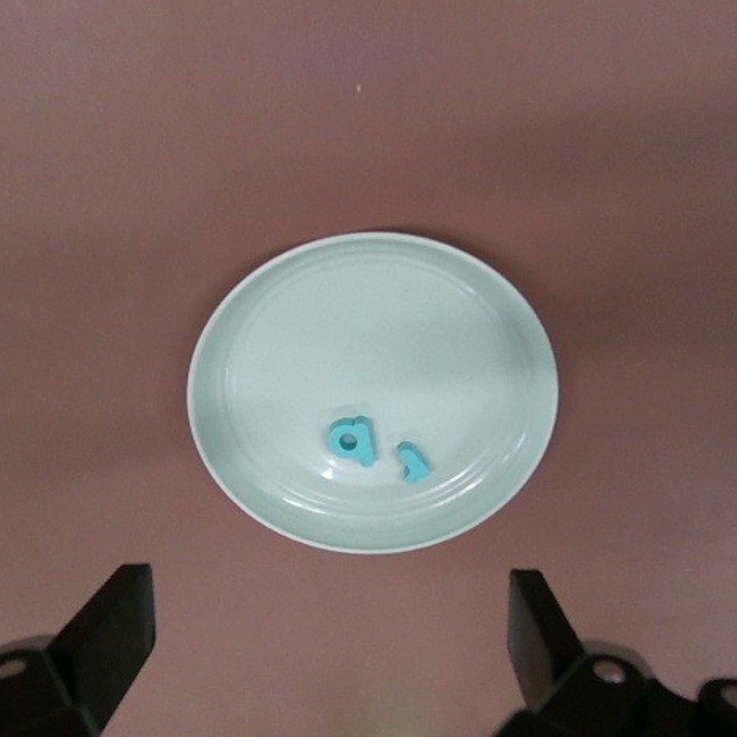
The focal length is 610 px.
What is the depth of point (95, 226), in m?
0.307
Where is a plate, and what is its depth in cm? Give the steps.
Location: (385, 334)
Edge pixels: (188, 393), (557, 393)
Apparent size = 557 - 188 = 369 px
True size ≈ 19.6 cm
Distance = focal length * true size / apparent size = 610 * 19.6 / 369 = 32.4 cm
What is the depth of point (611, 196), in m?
0.305
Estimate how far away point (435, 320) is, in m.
0.328
